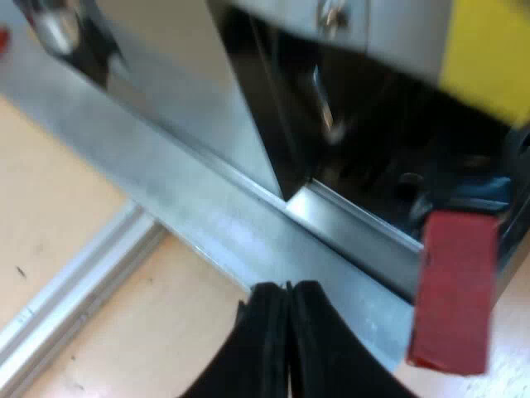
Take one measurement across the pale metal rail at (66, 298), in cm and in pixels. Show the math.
Physical size ≈ 3.6 cm
Opposite edges: (49, 282), (88, 318)
Size in pixels = √((88 - 49)² + (318 - 282)²) = 53 px
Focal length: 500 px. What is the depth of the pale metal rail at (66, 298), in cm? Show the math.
Distance = focal length × physical size / size in pixels = 500 × 3.6 / 53 = 34.0 cm
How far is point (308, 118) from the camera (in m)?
0.28
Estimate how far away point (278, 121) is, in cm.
25.9
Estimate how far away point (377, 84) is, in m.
0.33
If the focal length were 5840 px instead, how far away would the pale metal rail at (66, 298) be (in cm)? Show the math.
Distance = focal length × physical size / size in pixels = 5840 × 3.6 / 53 = 396.7 cm
